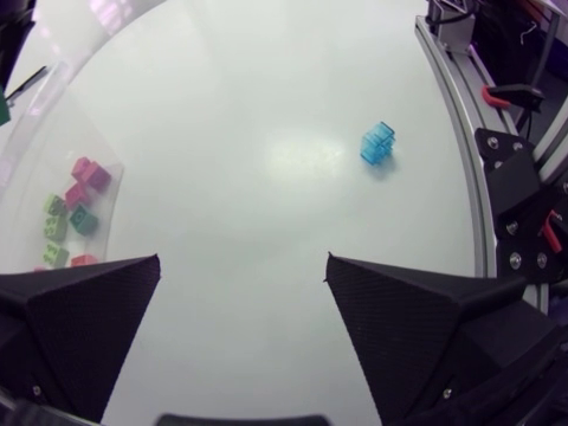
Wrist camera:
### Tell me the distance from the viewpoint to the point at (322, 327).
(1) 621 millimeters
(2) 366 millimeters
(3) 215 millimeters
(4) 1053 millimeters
(3)

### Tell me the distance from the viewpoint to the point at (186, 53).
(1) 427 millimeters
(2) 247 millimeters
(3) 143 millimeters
(1)

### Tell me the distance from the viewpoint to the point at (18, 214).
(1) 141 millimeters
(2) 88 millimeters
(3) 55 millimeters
(1)

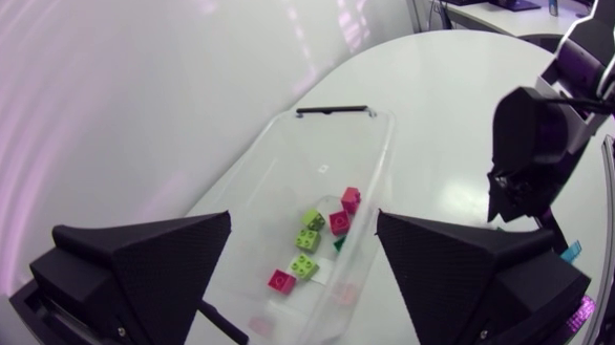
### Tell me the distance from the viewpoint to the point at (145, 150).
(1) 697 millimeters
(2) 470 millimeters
(2)

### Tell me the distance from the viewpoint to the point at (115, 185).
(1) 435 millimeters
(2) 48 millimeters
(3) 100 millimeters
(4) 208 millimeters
(1)

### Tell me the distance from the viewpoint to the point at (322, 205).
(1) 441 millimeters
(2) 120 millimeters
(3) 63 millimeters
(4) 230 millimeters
(1)

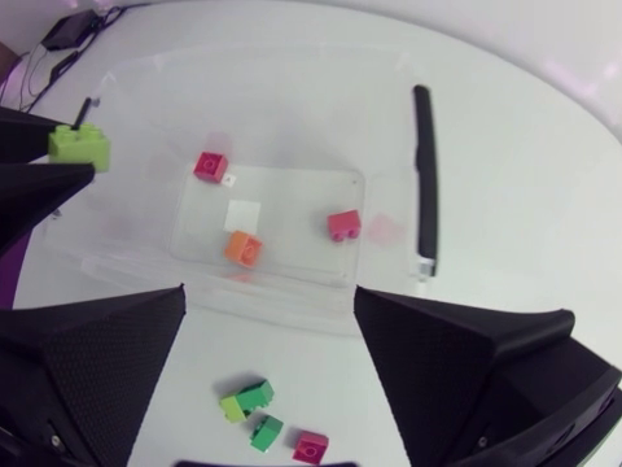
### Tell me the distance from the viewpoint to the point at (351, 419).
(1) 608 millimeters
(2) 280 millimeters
(2)

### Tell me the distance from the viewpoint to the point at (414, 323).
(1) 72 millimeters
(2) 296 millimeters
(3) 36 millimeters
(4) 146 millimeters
(1)

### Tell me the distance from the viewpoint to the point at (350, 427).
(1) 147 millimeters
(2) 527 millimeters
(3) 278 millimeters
(3)

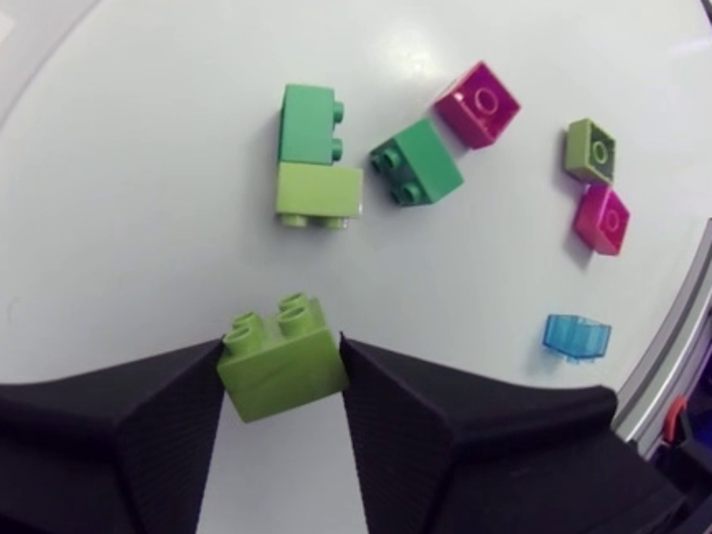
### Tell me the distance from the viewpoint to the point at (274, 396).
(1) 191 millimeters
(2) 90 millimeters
(2)

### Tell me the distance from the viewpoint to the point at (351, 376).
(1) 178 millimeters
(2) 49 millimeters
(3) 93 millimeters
(3)

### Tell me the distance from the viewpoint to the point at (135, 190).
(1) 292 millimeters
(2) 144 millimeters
(2)

